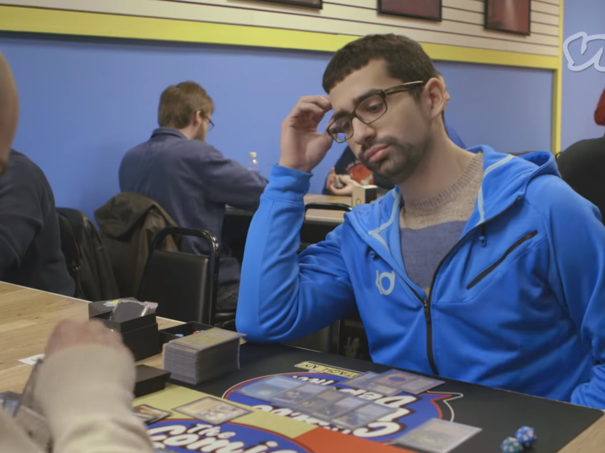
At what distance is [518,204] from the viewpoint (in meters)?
1.44

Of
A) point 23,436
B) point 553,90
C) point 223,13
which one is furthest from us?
point 553,90

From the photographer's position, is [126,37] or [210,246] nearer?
[210,246]

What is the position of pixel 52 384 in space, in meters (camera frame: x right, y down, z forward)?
(-0.23, 0.14, 0.63)

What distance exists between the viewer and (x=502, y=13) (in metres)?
6.48

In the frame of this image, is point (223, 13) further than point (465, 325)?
Yes

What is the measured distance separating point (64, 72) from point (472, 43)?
3.94m

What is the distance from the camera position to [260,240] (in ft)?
5.45

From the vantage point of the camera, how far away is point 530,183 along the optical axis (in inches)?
57.2

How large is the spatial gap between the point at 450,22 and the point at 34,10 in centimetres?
375

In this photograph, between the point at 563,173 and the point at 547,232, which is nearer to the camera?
the point at 547,232

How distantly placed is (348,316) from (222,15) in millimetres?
2711

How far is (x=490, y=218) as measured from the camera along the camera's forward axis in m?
1.43

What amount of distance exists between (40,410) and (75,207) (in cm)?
311

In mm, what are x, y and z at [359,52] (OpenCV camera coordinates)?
(129, -399, 1598)

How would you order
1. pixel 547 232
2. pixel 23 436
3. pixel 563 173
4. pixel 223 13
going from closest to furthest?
1. pixel 23 436
2. pixel 547 232
3. pixel 563 173
4. pixel 223 13

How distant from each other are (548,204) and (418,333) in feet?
1.26

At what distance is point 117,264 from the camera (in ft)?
10.0

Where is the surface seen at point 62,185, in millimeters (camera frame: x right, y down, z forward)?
(-1227, -208, 3569)

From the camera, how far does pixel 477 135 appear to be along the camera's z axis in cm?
648

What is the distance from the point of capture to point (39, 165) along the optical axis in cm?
344

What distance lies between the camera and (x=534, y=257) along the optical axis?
1396 millimetres

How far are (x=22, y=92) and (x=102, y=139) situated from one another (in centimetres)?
50
